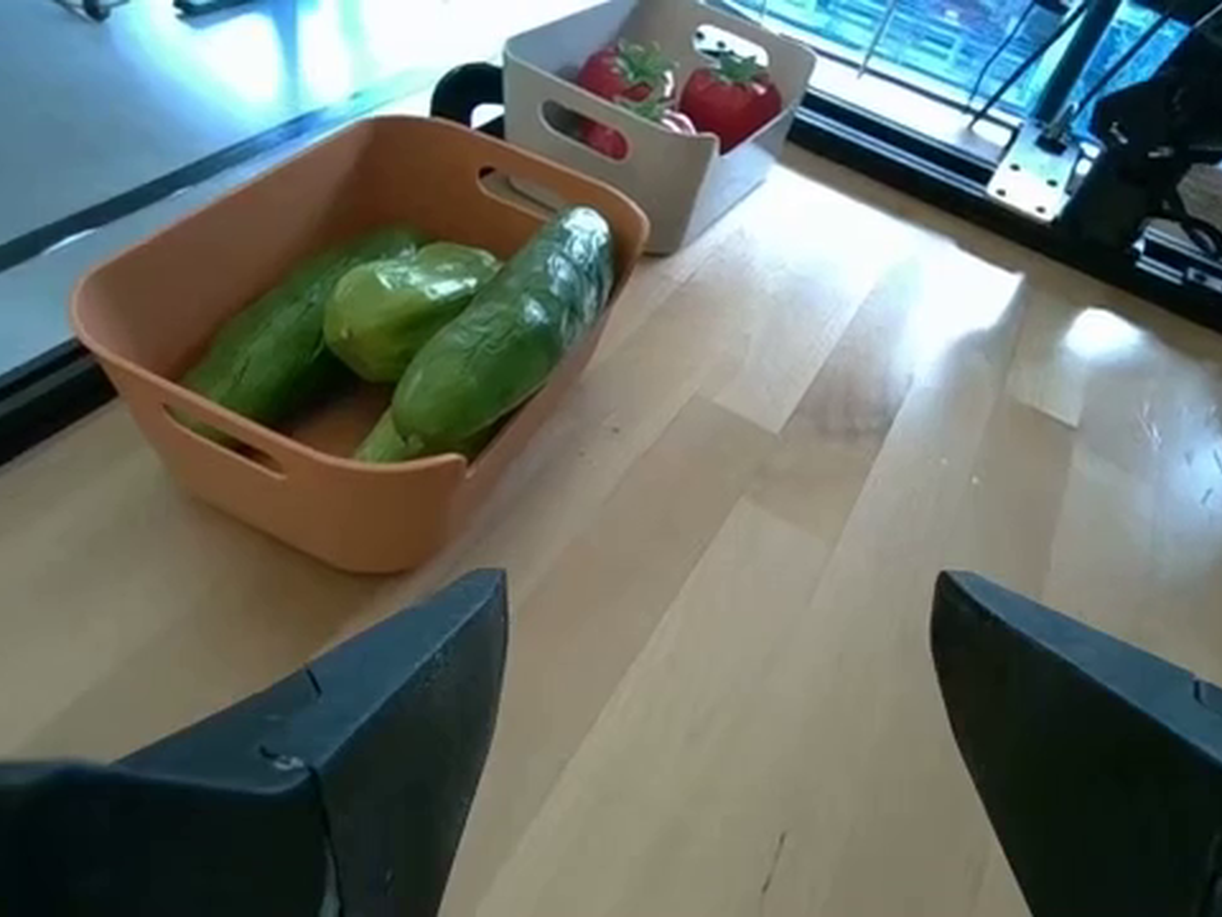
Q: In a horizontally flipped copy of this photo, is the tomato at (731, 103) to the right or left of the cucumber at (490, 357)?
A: left
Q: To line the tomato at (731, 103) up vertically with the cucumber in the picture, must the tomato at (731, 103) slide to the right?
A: no
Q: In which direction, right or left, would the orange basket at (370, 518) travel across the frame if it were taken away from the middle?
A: left
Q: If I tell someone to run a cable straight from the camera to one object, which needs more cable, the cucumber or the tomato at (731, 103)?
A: the tomato
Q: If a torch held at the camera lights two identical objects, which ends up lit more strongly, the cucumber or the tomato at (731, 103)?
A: the cucumber
